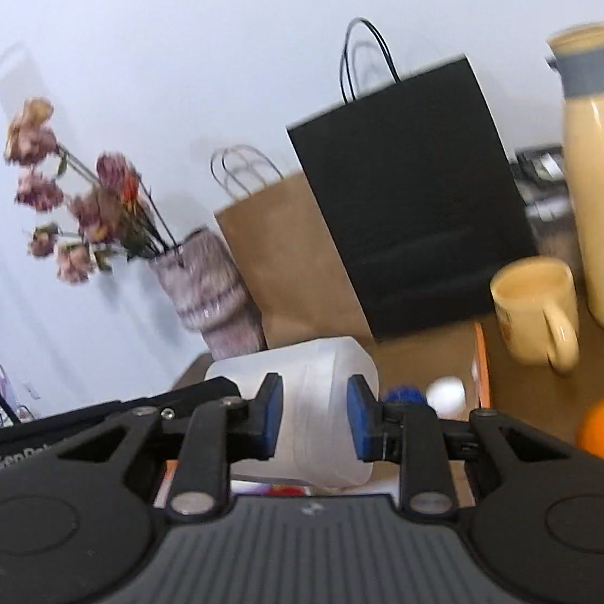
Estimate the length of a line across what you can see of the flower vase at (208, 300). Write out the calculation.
Physical size: about 12.7 cm
Opposite edges: (179, 315), (242, 283)
Apparent size = sqrt((242 - 179)^2 + (315 - 283)^2) = 71 px
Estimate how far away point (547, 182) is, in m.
0.431
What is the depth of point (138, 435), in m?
0.078
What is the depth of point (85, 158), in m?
0.750
